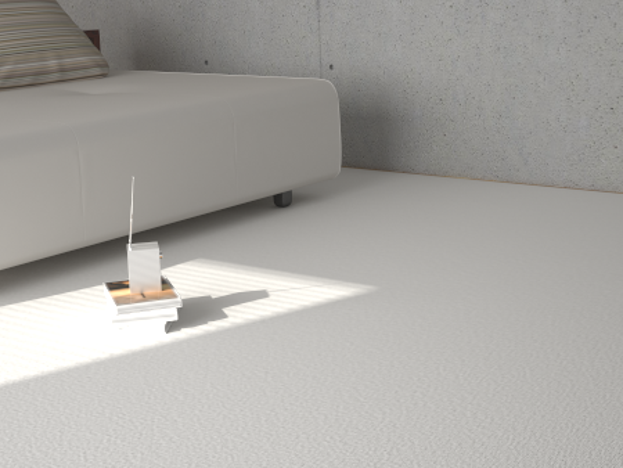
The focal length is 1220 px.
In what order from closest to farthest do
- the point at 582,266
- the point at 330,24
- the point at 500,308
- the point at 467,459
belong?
1. the point at 467,459
2. the point at 500,308
3. the point at 582,266
4. the point at 330,24

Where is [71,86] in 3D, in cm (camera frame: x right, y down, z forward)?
(-106, -66, 546)

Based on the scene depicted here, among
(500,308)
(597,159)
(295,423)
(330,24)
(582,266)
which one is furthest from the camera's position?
(330,24)

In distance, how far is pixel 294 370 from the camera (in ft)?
10.6

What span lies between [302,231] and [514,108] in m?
1.30

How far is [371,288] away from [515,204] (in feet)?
4.45

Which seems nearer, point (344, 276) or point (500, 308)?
point (500, 308)

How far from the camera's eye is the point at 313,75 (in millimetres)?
6155

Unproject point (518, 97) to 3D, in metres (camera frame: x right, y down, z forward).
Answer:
(0.93, -0.61, 5.44)

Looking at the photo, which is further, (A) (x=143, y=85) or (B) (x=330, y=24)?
(B) (x=330, y=24)

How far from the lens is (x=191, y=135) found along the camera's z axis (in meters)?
4.62

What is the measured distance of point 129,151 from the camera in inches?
173

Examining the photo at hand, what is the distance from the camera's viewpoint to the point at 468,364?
3.19 m

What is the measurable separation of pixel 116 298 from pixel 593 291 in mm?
1442

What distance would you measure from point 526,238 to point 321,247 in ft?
2.47

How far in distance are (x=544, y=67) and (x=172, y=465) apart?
3.20 meters

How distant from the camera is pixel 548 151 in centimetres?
540

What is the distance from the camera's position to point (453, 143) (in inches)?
225

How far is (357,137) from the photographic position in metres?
6.06

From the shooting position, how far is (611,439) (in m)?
2.67

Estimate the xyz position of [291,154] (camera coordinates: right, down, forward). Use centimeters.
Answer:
(-8, -33, 509)

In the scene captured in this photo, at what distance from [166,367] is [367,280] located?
948 mm

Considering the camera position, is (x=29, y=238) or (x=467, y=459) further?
(x=29, y=238)
